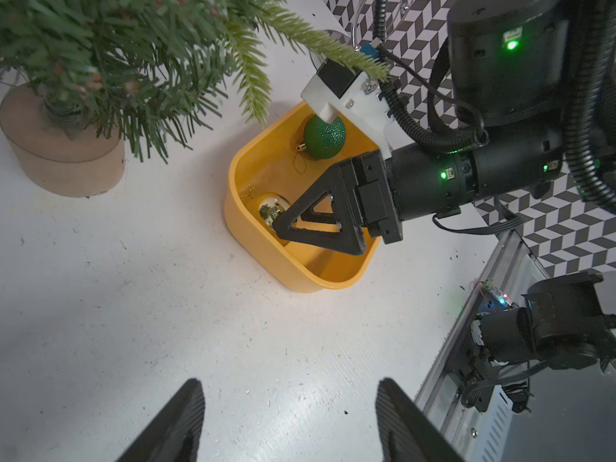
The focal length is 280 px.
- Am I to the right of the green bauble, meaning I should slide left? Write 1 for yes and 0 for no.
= 0
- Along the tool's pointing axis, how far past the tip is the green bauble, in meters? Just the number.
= 0.317
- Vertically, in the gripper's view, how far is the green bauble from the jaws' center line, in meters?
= up: 0.025
